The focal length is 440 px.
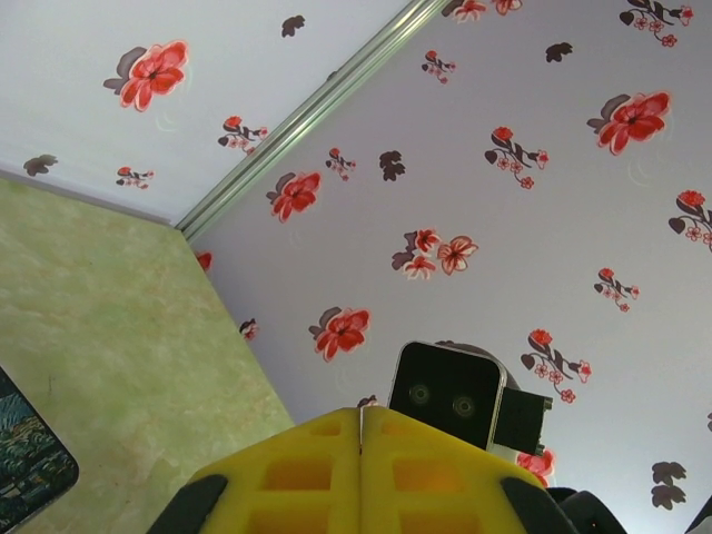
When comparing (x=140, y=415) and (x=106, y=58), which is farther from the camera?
(x=106, y=58)

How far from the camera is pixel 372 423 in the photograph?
3.18 inches

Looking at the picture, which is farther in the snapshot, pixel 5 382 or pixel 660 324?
pixel 660 324

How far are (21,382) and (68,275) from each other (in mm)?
172

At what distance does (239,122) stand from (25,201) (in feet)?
1.14

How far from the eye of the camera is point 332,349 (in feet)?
2.58

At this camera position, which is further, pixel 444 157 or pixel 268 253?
pixel 268 253

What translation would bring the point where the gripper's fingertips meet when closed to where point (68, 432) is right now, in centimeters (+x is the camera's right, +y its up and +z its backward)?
(-26.7, -12.3, -30.4)

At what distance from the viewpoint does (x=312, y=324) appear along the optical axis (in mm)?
805

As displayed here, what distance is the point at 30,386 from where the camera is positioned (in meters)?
0.40

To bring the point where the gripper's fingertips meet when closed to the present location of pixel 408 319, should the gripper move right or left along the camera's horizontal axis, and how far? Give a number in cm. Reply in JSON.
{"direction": "right", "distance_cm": 8.9}

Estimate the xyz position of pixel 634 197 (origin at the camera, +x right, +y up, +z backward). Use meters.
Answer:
(0.426, 0.106, -0.663)

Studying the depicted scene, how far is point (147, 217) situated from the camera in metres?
0.80

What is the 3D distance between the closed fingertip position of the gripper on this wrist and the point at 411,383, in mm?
89

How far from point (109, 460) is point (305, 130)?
0.63m

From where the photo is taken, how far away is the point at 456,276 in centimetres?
73.5

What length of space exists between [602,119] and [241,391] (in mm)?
706

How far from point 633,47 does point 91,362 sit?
88.4cm

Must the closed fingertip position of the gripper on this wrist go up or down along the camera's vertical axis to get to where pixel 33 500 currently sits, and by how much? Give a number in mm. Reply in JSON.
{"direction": "down", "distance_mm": 111}

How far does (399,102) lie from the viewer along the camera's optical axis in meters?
0.80

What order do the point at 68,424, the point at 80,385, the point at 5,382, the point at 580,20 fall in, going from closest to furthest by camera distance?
the point at 5,382 < the point at 68,424 < the point at 80,385 < the point at 580,20

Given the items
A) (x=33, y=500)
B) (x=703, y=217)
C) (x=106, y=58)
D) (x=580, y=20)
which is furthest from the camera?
(x=580, y=20)

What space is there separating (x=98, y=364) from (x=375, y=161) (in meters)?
0.54

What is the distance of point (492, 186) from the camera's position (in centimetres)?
73.3

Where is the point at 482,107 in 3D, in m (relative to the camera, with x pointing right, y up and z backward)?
(0.218, 0.275, -0.752)

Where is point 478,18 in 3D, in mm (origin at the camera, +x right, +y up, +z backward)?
(217, 439, -767)

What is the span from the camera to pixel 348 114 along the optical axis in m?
0.83
